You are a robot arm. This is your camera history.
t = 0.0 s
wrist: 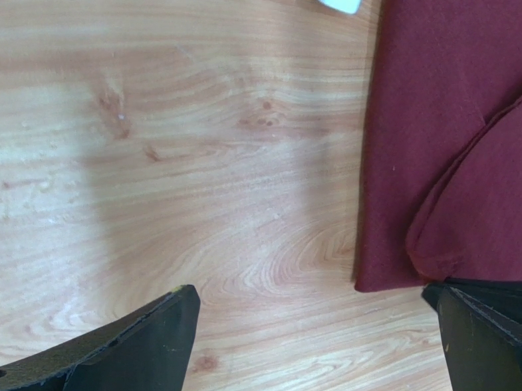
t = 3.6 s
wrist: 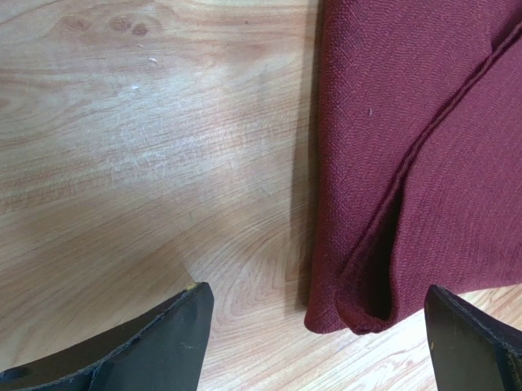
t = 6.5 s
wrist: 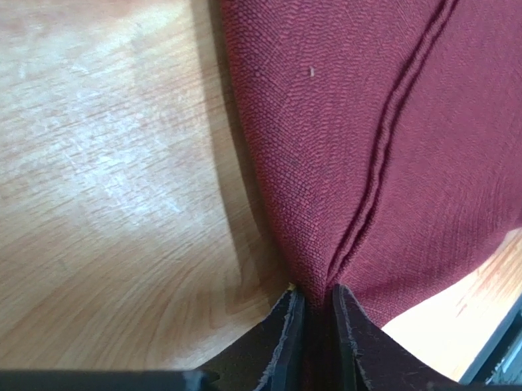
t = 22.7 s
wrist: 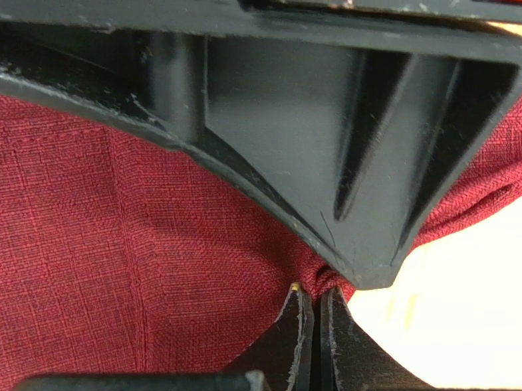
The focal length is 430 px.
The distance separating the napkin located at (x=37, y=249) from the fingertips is 0.093m.
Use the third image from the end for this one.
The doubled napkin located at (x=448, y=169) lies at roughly 0.222m from the camera.
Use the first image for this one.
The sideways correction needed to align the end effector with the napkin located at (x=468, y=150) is 0.119m right.
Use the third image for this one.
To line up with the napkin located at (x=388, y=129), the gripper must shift right.
